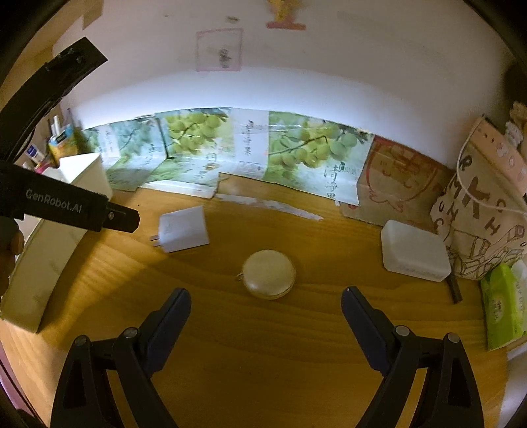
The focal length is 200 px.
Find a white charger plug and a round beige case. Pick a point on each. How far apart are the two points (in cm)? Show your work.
White charger plug: pixel (183, 227), depth ≈ 21.4 cm
Round beige case: pixel (268, 273), depth ≈ 19.6 cm
Offset across the image ≈ 10.6 cm
Depth offset = 21.4 - 19.6 = 1.8 cm
Distance = √(offset across the image² + depth offset²) = √(10.6² + 1.8²) = 10.8 cm
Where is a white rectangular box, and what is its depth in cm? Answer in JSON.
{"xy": [415, 250], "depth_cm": 20.3}
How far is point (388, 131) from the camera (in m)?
0.228
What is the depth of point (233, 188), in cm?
30.0
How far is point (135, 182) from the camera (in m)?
0.309
